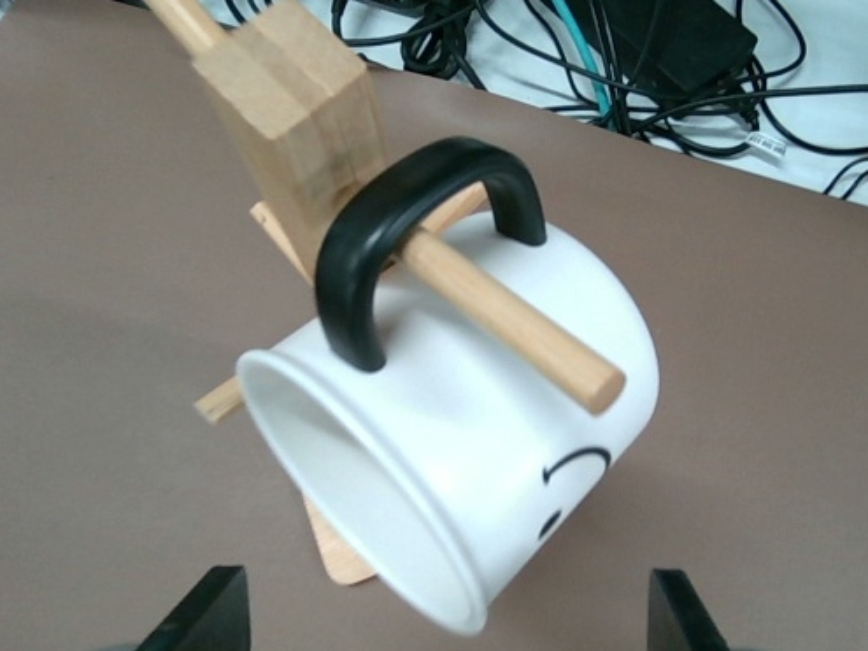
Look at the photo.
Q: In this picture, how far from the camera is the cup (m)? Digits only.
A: 0.149
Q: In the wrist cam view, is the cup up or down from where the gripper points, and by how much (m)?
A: 0.039 up
